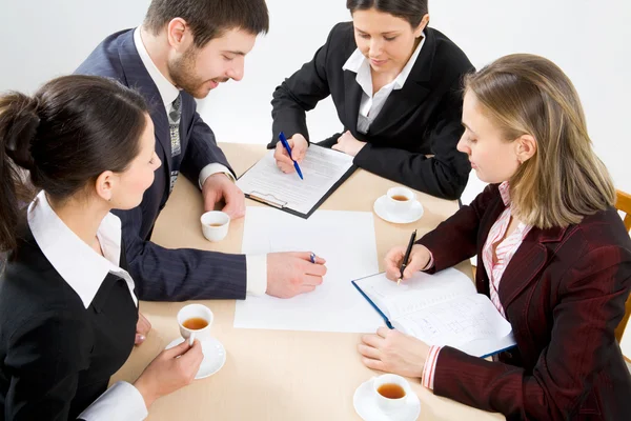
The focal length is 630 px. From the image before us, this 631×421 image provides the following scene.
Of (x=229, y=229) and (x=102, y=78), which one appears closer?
(x=102, y=78)

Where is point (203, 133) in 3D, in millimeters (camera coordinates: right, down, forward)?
(-373, -257, 2102)

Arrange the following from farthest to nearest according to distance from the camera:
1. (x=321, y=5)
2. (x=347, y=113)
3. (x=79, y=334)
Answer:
(x=321, y=5), (x=347, y=113), (x=79, y=334)

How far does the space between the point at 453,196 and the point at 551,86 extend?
0.66m

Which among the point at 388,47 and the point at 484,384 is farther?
the point at 388,47

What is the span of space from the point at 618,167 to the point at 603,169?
1.95 meters

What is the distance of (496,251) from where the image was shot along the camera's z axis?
5.39 ft

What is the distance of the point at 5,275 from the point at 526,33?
2.98 meters

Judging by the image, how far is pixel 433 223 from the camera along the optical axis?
6.18 ft

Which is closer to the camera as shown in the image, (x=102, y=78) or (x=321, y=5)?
(x=102, y=78)

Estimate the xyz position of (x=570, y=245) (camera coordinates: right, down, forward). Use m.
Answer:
(0.57, 0.08, 1.40)

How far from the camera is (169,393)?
1265 mm

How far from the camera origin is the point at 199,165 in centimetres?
197

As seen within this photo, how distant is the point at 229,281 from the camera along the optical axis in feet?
4.93

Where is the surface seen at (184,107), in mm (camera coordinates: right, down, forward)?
(-414, -324, 1994)

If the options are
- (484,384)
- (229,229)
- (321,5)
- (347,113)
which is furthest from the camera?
(321,5)

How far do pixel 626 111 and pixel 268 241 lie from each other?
2241mm

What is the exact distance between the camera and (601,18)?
3131 millimetres

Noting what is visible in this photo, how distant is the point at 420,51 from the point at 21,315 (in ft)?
5.09

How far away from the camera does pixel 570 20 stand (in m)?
3.23

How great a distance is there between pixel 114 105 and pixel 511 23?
2.72 metres

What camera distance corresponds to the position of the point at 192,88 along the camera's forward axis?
1.79 metres

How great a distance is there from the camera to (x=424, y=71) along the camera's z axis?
215 centimetres
